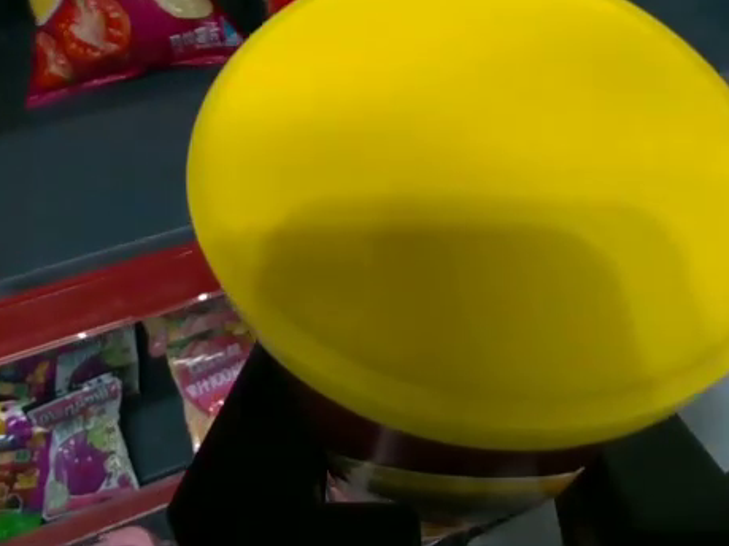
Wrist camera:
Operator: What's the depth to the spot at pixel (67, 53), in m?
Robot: 0.372 m
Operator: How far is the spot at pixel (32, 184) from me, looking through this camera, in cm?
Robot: 34.4 cm
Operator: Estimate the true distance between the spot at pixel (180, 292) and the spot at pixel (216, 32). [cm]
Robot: 21.0 cm
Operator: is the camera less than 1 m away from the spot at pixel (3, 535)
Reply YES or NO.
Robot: YES
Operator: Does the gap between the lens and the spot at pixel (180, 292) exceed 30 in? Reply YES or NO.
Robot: NO
